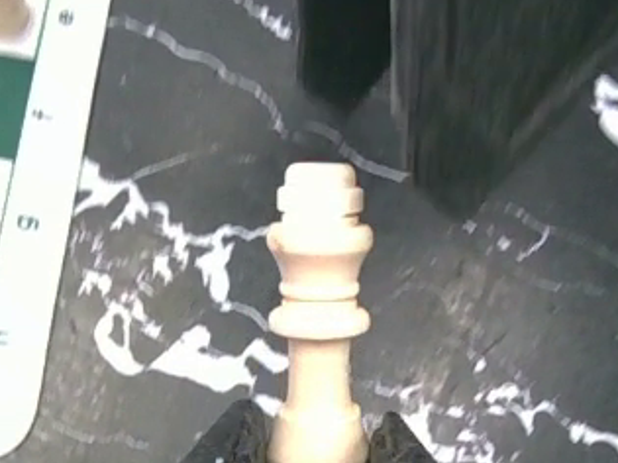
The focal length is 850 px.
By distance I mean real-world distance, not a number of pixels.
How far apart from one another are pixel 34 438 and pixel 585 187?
0.208m

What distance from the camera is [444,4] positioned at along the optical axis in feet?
0.347

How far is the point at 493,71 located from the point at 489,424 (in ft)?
0.625

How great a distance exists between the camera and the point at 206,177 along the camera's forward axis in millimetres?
287

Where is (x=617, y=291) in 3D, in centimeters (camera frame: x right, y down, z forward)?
(11.0, 2.2, 30.0)

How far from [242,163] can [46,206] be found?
0.065m

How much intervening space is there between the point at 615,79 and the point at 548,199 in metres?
0.058

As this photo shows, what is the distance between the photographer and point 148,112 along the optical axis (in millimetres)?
290

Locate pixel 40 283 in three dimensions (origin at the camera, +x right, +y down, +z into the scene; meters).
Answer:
(-0.083, 0.017, 0.266)

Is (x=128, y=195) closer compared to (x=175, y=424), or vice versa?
(x=175, y=424)

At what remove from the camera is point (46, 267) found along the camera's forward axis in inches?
10.54

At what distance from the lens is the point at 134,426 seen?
0.848 feet

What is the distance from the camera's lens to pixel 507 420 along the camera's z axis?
27.9 centimetres

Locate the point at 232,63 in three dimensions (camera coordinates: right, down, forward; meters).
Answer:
(-0.026, -0.057, 0.301)

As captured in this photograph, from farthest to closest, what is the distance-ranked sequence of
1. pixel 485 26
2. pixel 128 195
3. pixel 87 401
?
pixel 128 195, pixel 87 401, pixel 485 26

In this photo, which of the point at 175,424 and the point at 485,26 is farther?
the point at 175,424

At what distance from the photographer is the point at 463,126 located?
4.44 inches

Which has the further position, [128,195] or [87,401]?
[128,195]

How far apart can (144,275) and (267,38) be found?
3.77 inches

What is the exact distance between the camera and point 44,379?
0.258 metres

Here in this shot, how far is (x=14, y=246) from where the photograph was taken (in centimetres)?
26.8

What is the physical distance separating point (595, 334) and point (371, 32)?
17.3cm

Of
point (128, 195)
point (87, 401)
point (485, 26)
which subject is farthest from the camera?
point (128, 195)
